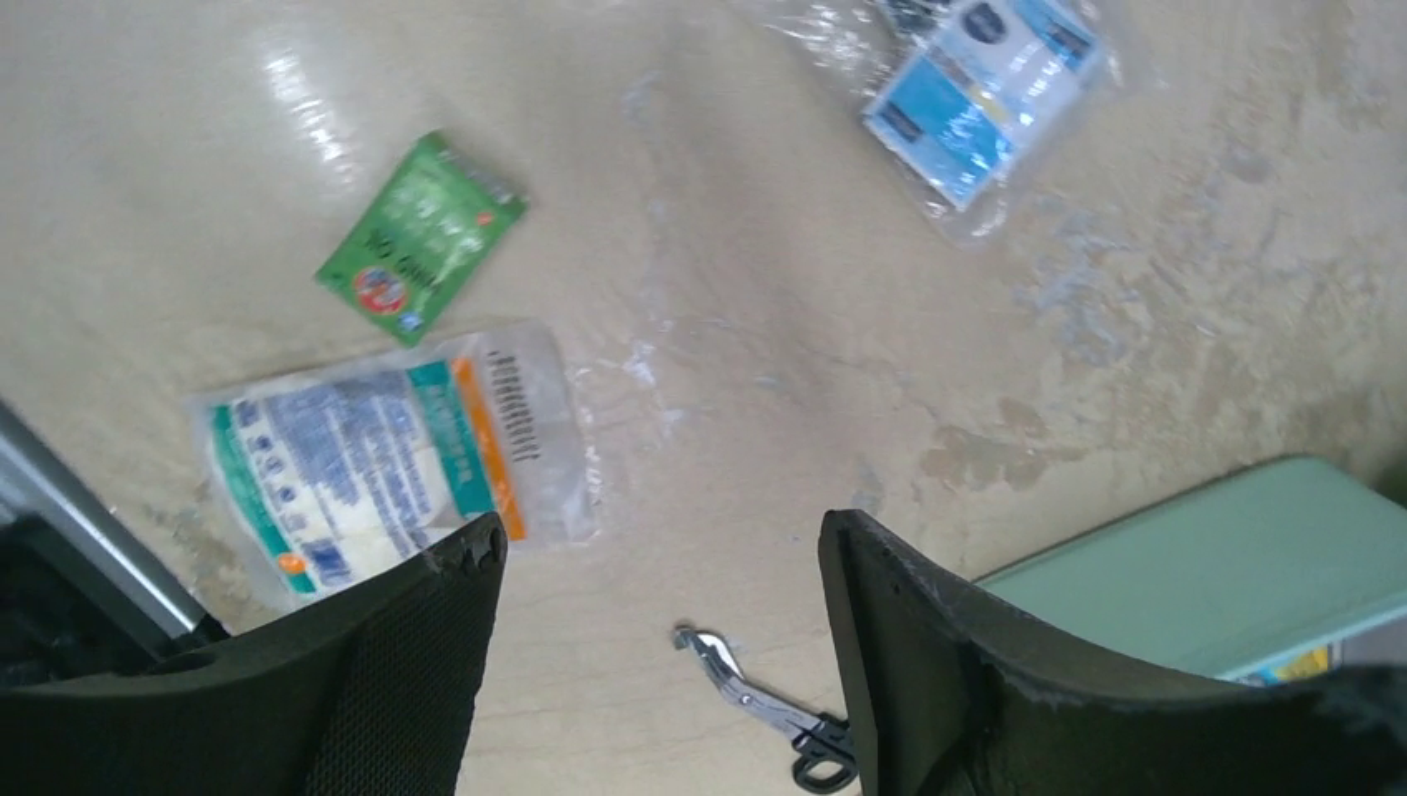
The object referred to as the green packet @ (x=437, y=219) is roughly 2.2 in long.
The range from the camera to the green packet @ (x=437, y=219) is 8.1 in.
